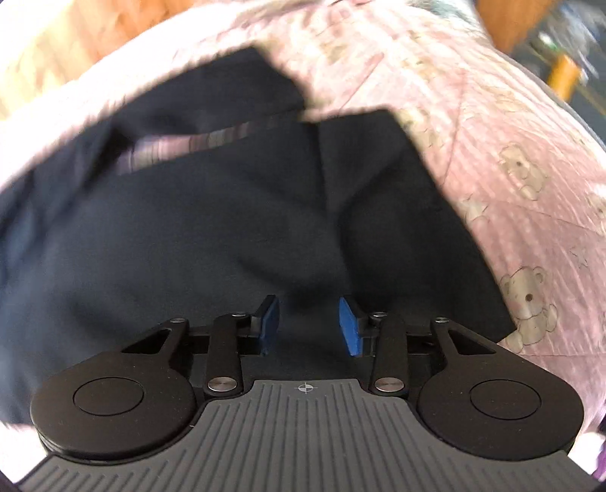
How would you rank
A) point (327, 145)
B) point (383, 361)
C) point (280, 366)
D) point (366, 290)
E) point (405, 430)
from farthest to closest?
point (327, 145), point (366, 290), point (280, 366), point (383, 361), point (405, 430)

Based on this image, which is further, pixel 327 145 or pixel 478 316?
pixel 327 145

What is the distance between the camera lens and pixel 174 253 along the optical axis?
216mm

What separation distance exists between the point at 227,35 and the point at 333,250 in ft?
1.52

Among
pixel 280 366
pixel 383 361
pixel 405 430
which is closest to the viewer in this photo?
pixel 405 430

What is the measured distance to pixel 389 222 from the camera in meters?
0.20

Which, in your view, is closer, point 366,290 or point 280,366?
point 280,366

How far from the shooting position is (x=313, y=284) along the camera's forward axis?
19.2 cm

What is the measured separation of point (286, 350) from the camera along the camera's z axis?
0.16 meters

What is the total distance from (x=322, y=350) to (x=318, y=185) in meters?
0.13

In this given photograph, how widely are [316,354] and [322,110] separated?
0.24m

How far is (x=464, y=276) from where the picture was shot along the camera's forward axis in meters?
0.18

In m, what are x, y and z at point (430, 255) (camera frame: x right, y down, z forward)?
(0.086, 0.013, 0.189)

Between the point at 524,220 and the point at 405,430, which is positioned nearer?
the point at 405,430

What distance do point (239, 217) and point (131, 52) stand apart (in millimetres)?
506

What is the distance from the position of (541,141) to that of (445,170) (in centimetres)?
15.2

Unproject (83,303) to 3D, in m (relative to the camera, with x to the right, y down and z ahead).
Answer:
(-0.217, 0.064, 0.202)

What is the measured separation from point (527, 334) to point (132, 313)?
0.31 metres

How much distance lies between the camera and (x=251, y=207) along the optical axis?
0.22 meters

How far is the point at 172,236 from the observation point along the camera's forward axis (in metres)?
0.22

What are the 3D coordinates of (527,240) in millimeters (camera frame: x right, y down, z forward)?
(179, 3, 182)

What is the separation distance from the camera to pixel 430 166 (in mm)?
228

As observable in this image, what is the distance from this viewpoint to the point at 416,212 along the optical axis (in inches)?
8.10
